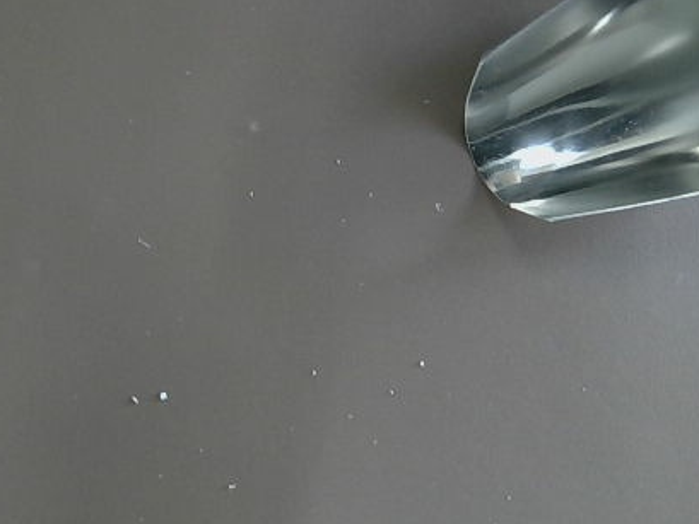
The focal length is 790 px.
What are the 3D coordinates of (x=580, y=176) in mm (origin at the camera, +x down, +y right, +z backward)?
(-34, 90, -306)

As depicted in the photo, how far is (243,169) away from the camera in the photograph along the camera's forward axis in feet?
1.05

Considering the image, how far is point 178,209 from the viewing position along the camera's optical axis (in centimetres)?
31.8

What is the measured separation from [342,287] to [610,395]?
115 mm

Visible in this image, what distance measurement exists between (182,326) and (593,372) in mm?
164

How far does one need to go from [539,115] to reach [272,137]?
10.7cm

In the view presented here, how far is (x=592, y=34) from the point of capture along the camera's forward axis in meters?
0.30

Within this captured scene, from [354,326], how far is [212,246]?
0.07m

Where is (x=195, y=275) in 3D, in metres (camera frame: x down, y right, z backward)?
(0.005, -0.061, -0.317)

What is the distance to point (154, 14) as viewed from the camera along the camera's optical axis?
321mm

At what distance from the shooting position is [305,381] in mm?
316

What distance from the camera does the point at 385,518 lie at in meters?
0.31

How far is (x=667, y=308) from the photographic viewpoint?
0.32m

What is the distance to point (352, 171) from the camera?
1.046 feet

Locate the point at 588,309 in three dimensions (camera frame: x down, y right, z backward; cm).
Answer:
(1.9, 9.6, -31.7)

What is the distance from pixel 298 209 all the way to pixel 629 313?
13.9cm

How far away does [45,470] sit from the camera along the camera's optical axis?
0.32 meters

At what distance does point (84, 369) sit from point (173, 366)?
3.5 cm
